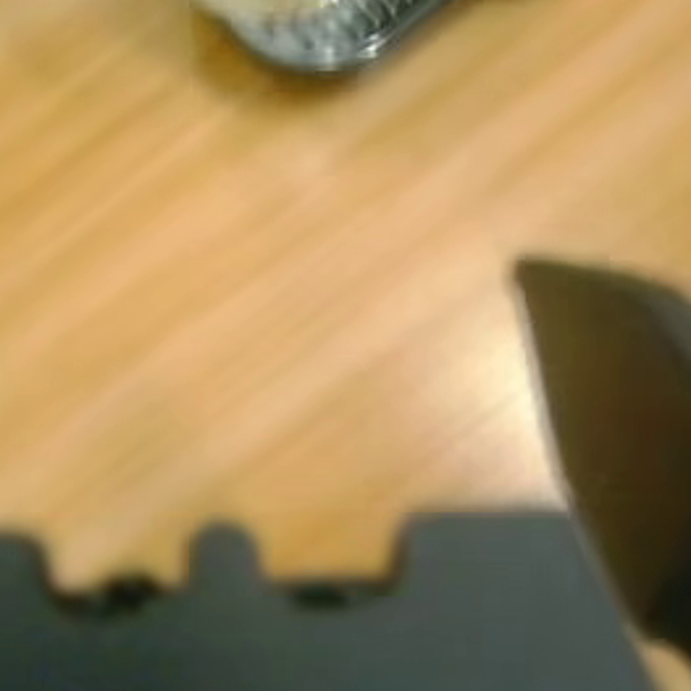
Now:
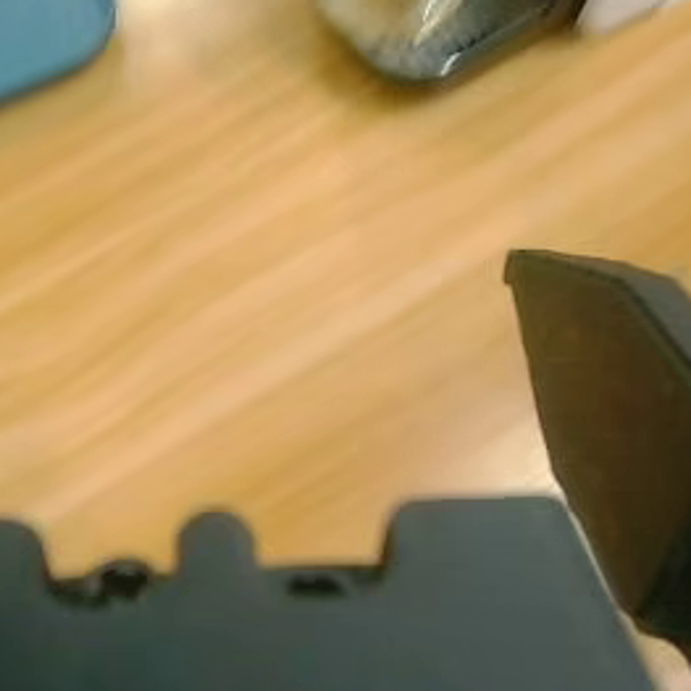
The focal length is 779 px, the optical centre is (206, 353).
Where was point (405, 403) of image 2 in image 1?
[342, 533]
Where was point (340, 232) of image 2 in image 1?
[239, 293]
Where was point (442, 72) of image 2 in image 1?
[364, 54]
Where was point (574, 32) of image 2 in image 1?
out of view
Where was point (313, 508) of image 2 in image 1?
hidden
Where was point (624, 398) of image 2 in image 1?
on the gripper
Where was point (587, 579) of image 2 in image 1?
on the gripper
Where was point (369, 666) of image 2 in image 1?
on the gripper
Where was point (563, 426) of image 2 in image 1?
on the gripper
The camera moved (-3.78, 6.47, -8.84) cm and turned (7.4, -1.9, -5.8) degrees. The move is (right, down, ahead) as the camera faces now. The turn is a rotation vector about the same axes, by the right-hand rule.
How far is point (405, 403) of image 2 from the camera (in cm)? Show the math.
Match in image 1: (342, 533)
Lens distortion: small
Corrected for the turn = (342, 533) rotated by (-7.4, 1.9, 5.8) degrees = (350, 659)
Disparity in y = 659 − 403 = 256 px
Pixels from centre = 659 − 353 = 306 px
Depth = (focal length × move down − pixels from centre × move ahead) / disparity = (779 × 6.47 − 306 × (-8.84)) / 256 = (5040.13 − (-2705.04)) / 256 = 7745.17 / 256 = 30.3 cm
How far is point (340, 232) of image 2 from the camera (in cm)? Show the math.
Match in image 1: (239, 293)
Lens distortion: small
Corrected for the turn = (239, 293) rotated by (-7.4, 1.9, 5.8) degrees = (266, 399)
Disparity in y = 399 − 232 = 167 px
Pixels from centre = 399 − 353 = 46 px
Depth = (focal length × move down − pixels from centre × move ahead) / disparity = (779 × 6.47 − 46 × (-8.84)) / 167 = (5040.13 − (-406.64)) / 167 = 5446.77 / 167 = 32.6 cm
